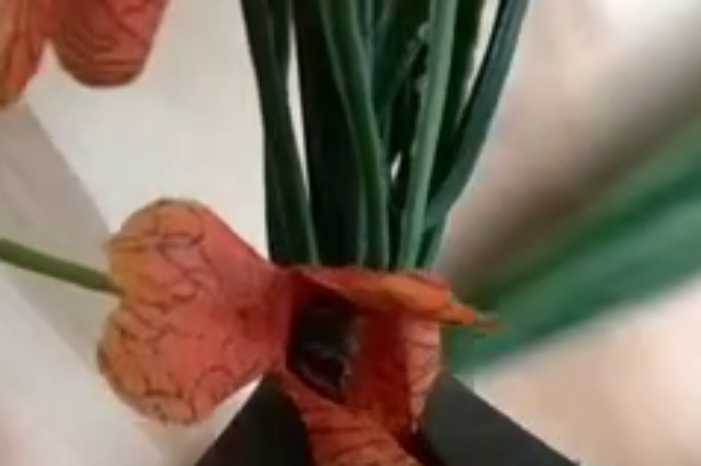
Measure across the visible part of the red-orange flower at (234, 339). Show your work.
True span: about 3.0 cm
Edges: (122, 304), (425, 399)
Span in pixels = sqrt((425 - 122)^2 + (399 - 304)^2) = 318 px
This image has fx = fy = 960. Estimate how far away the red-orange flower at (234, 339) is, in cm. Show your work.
Depth = focal length * true span / span in pixels = 960 * 3.0 / 318 = 9.1 cm
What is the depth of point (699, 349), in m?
0.231
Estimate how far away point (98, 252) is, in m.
0.167
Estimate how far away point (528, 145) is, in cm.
19.1
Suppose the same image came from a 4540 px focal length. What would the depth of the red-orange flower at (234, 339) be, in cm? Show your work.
Depth = focal length * true span / span in pixels = 4540 * 3.0 / 318 = 42.8 cm
